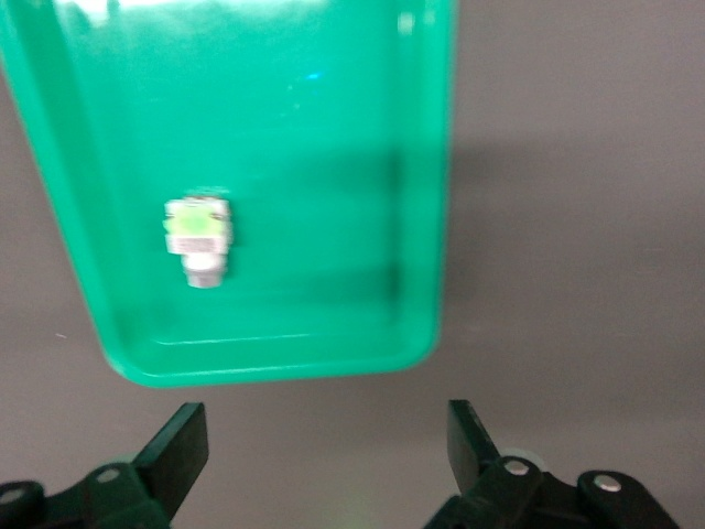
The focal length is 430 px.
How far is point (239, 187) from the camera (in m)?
0.316
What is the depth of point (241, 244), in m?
0.335
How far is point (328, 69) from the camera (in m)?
0.285
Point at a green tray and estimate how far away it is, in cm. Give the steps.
Pixel: (300, 110)
Opposite edges: (49, 193), (446, 193)
Size in the image = 446 − 49 = 397 px
True size ≈ 26.7 cm
Distance = focal length × true size / size in the image = 430 × 26.7 / 397 = 28.9 cm
